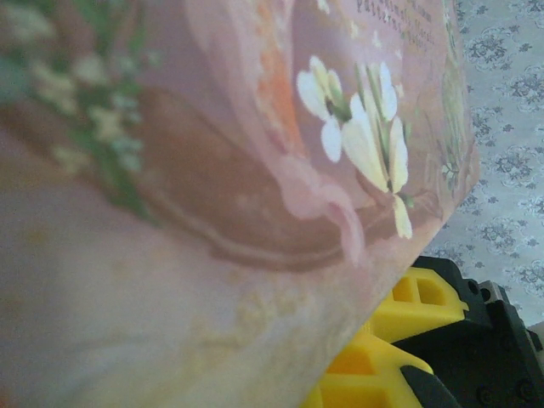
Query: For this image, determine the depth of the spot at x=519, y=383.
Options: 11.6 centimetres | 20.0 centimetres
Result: 11.6 centimetres
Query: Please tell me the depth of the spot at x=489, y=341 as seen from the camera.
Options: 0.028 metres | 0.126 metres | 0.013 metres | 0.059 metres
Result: 0.126 metres
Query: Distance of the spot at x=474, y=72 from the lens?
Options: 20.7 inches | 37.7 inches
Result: 20.7 inches
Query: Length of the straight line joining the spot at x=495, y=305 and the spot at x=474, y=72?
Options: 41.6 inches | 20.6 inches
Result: 20.6 inches
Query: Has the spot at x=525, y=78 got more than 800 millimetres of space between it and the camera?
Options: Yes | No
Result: No
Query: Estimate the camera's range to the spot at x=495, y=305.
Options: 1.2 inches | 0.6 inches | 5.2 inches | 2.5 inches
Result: 5.2 inches
